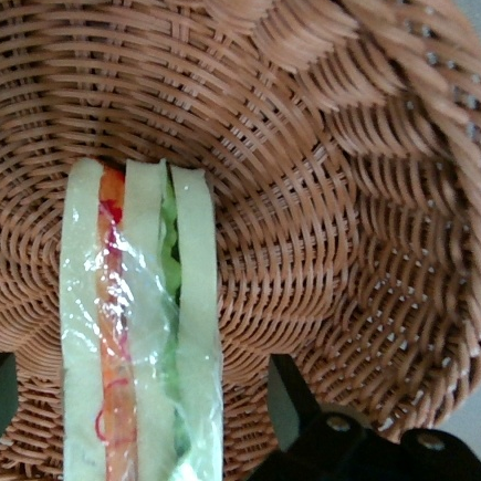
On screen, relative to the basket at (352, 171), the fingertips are lower.
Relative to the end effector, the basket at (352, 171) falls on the right.
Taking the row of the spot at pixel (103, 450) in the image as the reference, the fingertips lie above it.
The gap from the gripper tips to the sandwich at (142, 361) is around 3.4 centimetres.
